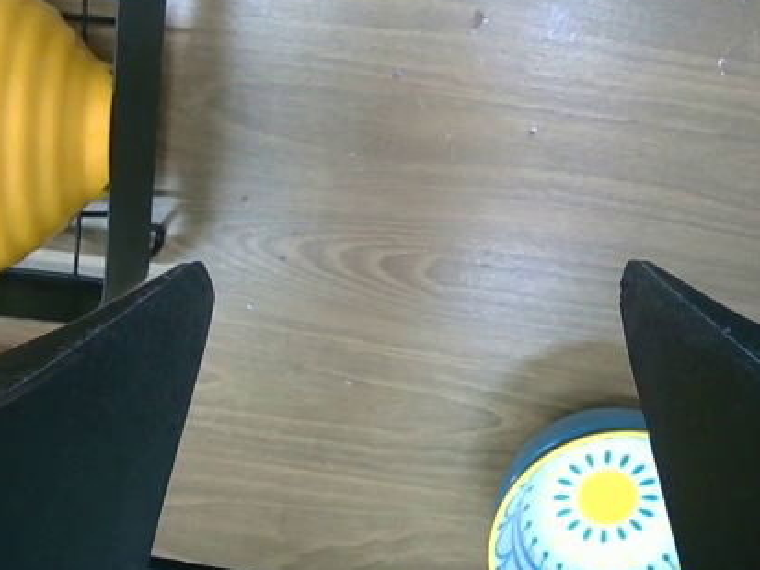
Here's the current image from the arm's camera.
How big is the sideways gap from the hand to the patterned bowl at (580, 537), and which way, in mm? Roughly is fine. right by 78 mm
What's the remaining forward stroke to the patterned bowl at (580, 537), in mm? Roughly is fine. 17 mm
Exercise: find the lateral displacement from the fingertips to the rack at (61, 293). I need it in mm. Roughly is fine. left by 171 mm
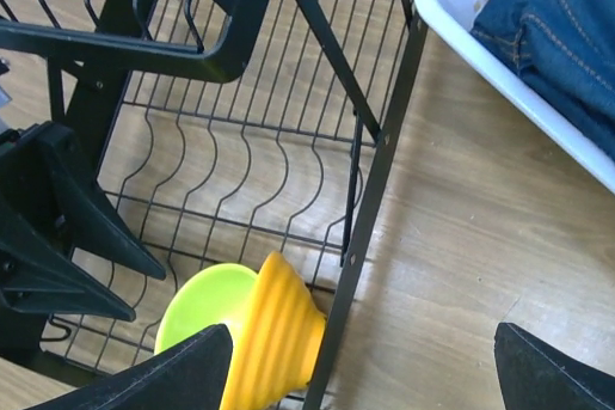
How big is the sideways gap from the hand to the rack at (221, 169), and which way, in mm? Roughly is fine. left by 142 mm
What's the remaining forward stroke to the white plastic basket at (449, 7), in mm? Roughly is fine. 272 mm
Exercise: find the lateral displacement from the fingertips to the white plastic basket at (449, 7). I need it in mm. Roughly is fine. right by 58 mm
